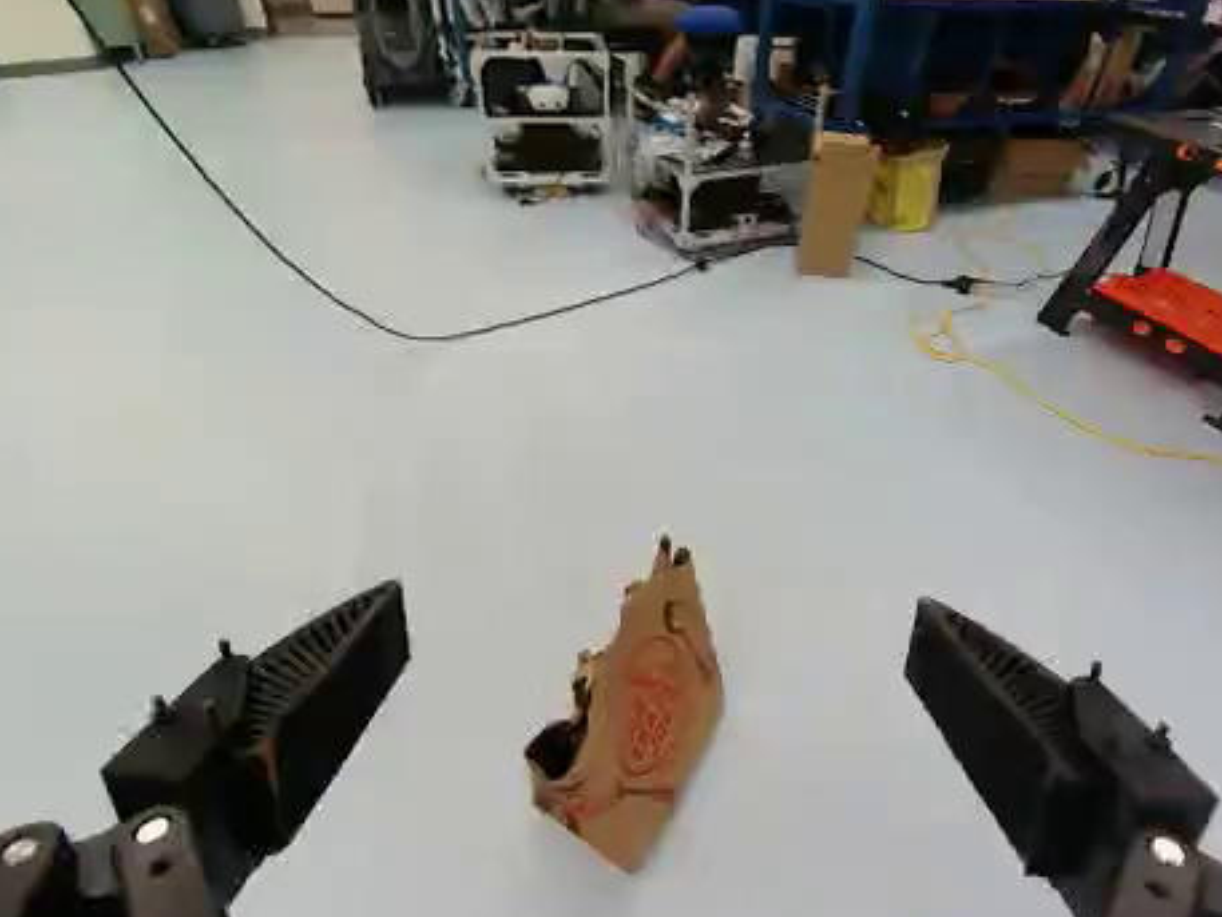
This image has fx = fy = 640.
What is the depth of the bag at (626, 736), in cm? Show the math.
Real size ~ 33.1 cm
Endpoints: (572, 833), (702, 602)
Size in the image = sqrt((702 - 572)**2 + (833 - 602)**2) = 265 px
Distance = focal length * real size / size in the image = 640 * 33.1 / 265 = 79.9 cm
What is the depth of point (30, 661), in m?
1.099
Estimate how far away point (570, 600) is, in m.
1.212
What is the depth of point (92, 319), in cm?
201.1
